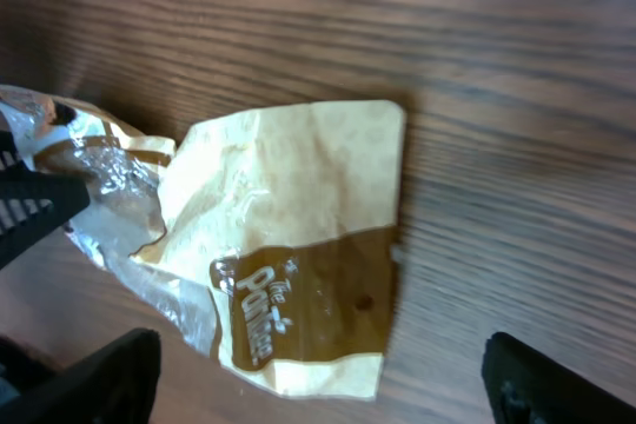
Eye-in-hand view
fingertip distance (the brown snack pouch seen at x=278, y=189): 0.058 m.
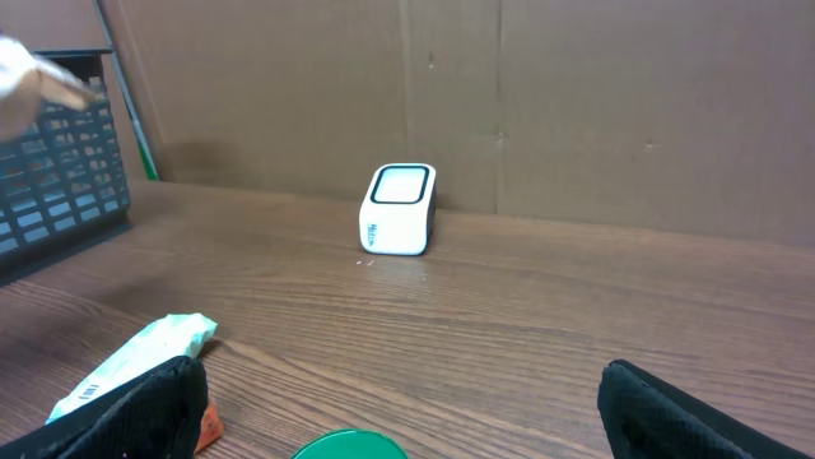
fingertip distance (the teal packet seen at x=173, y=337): 0.352 m.
